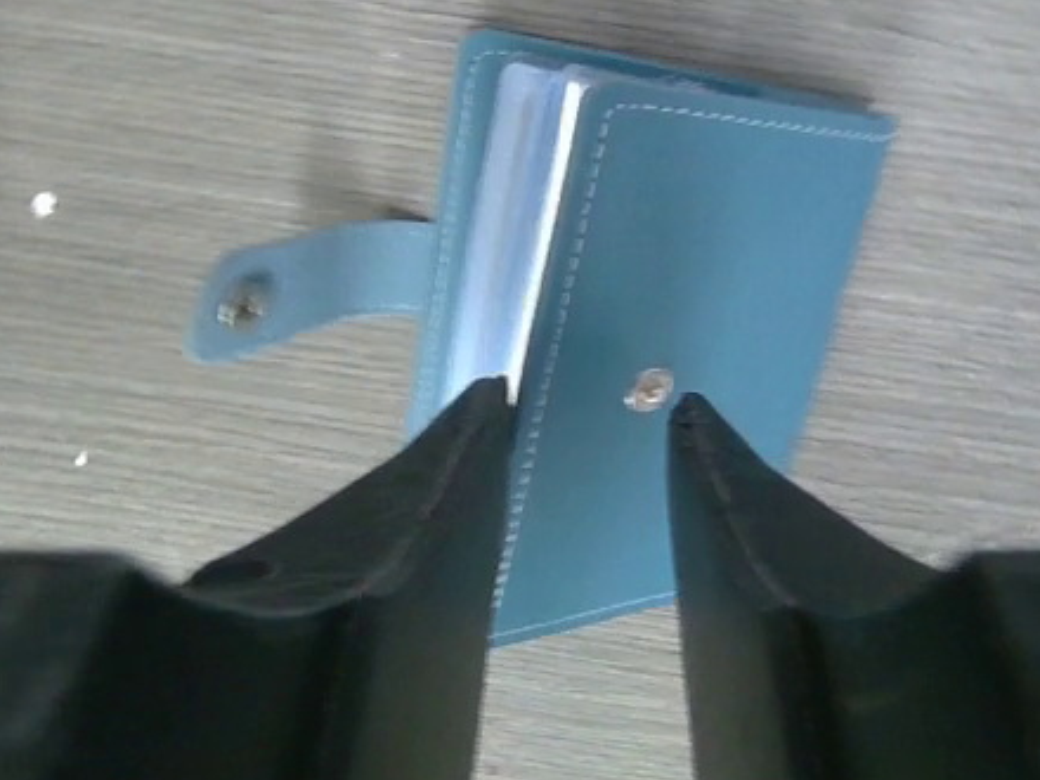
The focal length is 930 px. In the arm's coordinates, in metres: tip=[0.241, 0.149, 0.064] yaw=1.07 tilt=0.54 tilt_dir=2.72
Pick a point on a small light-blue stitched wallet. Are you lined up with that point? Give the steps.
Small light-blue stitched wallet: pixel (710, 211)
Going straight down, the gripper lands at: (585, 400)
Offset right in the picture ≈ 0.020 m
Offset up in the picture ≈ 0.028 m
Picture right, in the arm's axes = (cos(yaw), sin(yaw)) = (cos(1.07), sin(1.07)) = (0.480, 0.877)
Picture up, in the arm's axes = (-sin(yaw), cos(yaw)) = (-0.877, 0.480)
Move = offset right · picture right + offset up · picture up = 0.020 · (0.480, 0.877) + 0.028 · (-0.877, 0.480) = (-0.015, 0.031) m
Goal = tip + move = (0.241, 0.149) + (-0.015, 0.031) = (0.226, 0.180) m
Distance to move = √((-0.015)² + 0.031²) = 0.034 m
Lined up (within 0.02 m)? 0.034 ≥ 0.02, so no
